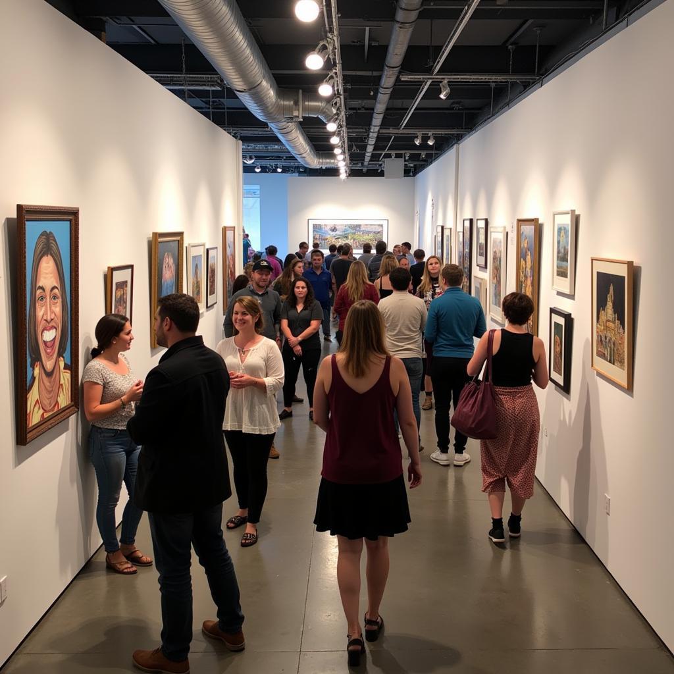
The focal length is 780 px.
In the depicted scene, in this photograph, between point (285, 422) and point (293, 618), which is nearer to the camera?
point (293, 618)

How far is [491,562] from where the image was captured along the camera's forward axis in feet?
16.0

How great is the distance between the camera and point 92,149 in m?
4.83

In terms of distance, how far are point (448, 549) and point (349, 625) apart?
1.51m

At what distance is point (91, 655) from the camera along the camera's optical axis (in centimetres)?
375

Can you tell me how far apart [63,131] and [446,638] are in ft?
11.2

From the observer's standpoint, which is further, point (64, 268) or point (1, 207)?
point (64, 268)

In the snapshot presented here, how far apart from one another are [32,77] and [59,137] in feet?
1.43

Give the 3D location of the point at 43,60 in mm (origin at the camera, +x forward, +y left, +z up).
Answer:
(4004, 1518, 1430)

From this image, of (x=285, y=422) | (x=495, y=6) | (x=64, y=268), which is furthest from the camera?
(x=285, y=422)

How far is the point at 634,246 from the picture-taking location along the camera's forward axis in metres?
4.35

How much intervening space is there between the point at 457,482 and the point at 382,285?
3607mm

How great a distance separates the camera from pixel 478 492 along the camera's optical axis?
6.22 m

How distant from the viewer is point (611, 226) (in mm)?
4793

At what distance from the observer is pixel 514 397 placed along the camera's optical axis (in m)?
5.02

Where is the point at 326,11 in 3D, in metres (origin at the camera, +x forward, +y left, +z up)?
(6.40, 0.09, 2.69)

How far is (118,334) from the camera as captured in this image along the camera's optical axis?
448cm

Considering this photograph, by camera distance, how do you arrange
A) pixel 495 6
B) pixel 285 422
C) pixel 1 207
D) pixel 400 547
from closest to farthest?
pixel 1 207 < pixel 400 547 < pixel 495 6 < pixel 285 422

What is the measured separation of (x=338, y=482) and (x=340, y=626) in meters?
1.00

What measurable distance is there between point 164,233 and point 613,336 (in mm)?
3676

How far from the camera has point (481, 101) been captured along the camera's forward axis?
44.7 ft

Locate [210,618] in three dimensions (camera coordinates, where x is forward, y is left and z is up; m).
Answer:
(4.13, 0.68, -1.50)

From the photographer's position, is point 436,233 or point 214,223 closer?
point 214,223
